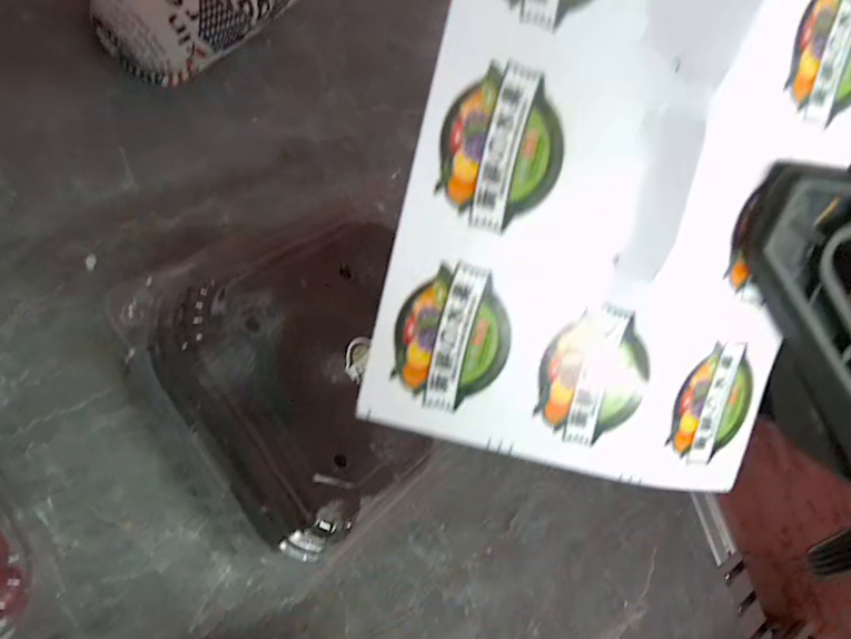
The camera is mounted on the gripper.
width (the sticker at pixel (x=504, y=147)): 2.0 cm
